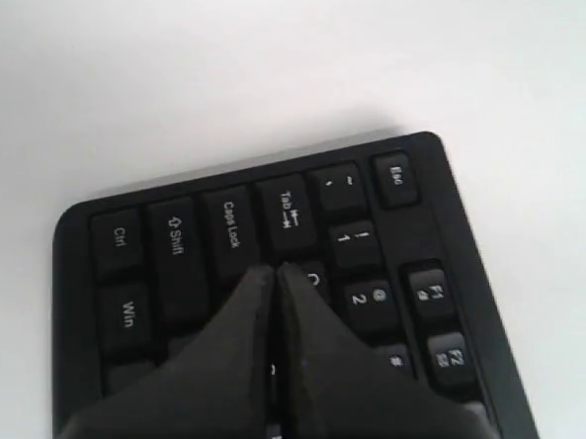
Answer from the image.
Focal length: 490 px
Compared with the jaws, is the keyboard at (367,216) on the left or the right?
right
How deep is the keyboard relative to the fingertips, in the gripper's pointing direction in metres? A rough figure will do. Number only.
0.05
how far up or down should you move the gripper, in its own frame, to line up on the keyboard in metres? A rough figure will do. Number only. Count up as positive.
0.01
